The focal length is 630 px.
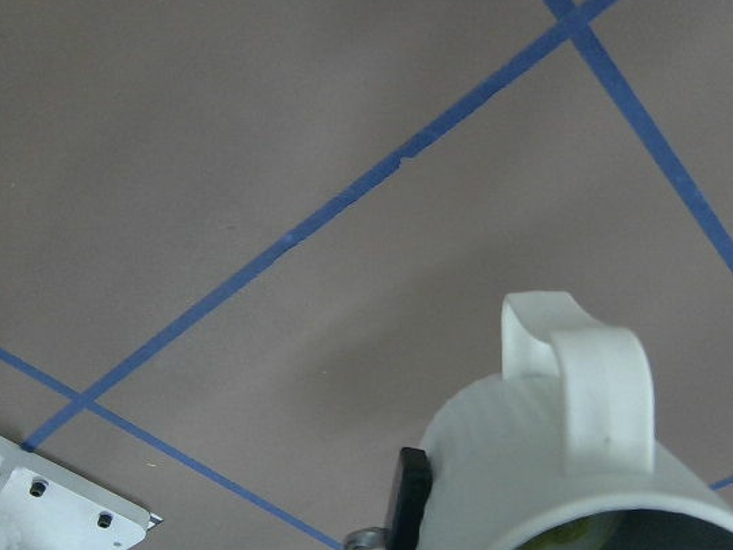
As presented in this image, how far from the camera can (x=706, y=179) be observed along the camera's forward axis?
32.8cm

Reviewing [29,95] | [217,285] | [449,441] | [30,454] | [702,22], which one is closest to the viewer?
[449,441]

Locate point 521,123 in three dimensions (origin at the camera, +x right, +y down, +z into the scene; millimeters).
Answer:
(77, -76, 312)

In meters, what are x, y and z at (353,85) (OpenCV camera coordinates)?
(-0.006, -0.091, 0.302)

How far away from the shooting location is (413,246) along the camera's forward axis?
0.36 meters

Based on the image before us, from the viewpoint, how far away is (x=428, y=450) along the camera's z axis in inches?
7.61

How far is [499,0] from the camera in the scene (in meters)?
0.28

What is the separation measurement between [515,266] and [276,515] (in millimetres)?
305

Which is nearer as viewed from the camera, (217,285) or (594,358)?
(594,358)

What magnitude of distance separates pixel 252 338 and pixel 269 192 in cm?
10.9

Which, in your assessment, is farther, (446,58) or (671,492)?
(446,58)

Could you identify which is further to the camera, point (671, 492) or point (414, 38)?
point (414, 38)

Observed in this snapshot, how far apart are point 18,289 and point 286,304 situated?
160 mm

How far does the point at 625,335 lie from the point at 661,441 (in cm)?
36.8

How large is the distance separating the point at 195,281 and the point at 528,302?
242mm

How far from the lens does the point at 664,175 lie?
1.076 ft

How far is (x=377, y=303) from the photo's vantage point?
38.5 centimetres

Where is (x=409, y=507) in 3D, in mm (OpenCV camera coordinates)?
(12, 67, 183)

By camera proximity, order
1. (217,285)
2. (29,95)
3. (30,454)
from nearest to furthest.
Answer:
1. (29,95)
2. (217,285)
3. (30,454)

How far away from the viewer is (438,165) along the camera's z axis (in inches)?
12.87

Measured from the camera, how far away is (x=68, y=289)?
1.252 feet

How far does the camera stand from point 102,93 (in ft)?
1.00

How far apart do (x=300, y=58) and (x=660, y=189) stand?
20.0 centimetres
